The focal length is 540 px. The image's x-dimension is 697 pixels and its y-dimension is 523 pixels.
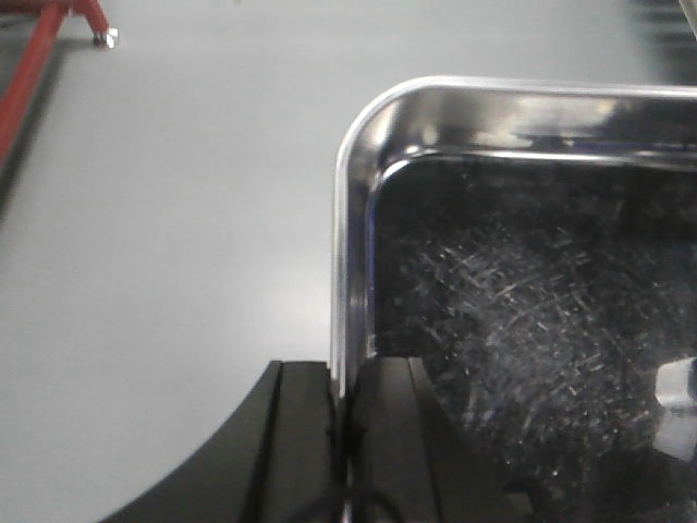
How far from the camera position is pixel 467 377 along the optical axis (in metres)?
0.144

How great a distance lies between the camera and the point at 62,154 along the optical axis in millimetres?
1584

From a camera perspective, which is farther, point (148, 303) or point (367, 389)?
point (148, 303)

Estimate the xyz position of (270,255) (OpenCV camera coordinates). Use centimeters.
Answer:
(-16.4, 4.7, 133.9)

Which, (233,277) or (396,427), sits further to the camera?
(233,277)

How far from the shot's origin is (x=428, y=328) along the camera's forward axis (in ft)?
0.453

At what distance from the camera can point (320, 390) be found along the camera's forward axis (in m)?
0.105

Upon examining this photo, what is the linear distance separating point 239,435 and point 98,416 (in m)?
1.170

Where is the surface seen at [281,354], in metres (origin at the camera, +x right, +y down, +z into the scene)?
(-0.127, 0.273, 1.248)

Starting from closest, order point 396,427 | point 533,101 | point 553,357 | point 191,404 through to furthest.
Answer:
point 396,427
point 553,357
point 533,101
point 191,404

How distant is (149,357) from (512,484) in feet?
3.537

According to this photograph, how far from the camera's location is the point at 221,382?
1.162 metres

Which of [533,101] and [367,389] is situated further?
[533,101]

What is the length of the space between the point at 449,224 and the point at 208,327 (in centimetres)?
108.9

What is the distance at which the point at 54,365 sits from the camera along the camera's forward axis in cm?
115.5

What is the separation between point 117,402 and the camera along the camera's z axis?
3.644 feet

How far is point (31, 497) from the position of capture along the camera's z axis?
104.2 centimetres

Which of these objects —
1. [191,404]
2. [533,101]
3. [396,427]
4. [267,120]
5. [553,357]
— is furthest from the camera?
[267,120]

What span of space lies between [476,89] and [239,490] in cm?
14.7

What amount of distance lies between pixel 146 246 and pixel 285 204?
36.8 centimetres

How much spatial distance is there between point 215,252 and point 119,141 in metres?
0.545

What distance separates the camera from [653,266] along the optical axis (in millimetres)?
159

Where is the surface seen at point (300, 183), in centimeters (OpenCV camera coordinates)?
(-10.1, -14.8, 149.7)
